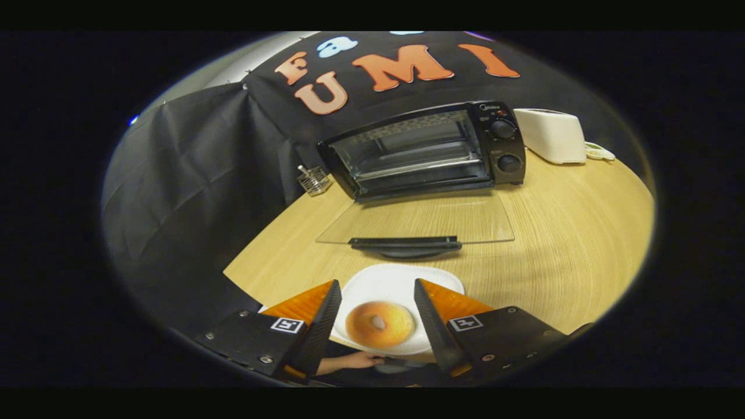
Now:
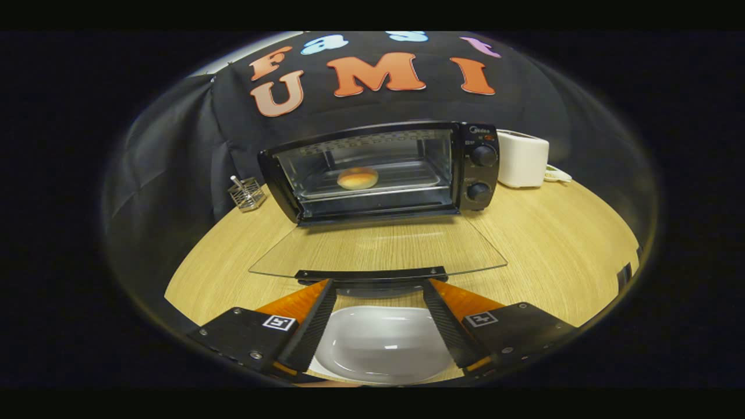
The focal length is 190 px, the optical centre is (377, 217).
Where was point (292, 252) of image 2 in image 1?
[348, 223]
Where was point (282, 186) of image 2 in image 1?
[340, 170]
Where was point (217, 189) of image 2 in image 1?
[287, 179]
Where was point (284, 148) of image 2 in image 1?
[337, 138]
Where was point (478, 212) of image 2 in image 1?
[517, 186]
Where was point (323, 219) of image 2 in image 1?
[376, 194]
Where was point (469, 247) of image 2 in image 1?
[498, 217]
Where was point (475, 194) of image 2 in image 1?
[504, 165]
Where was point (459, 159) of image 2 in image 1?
[481, 134]
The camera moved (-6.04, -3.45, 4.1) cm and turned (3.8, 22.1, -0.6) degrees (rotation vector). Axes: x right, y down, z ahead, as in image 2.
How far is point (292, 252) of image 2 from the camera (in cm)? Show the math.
Same point in image 1: (348, 223)
Lens distortion: too large to triangulate
Depth ≈ 33.0 cm
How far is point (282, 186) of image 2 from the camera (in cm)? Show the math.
Same point in image 1: (340, 170)
Lens distortion: too large to triangulate
Depth ≈ 31.8 cm
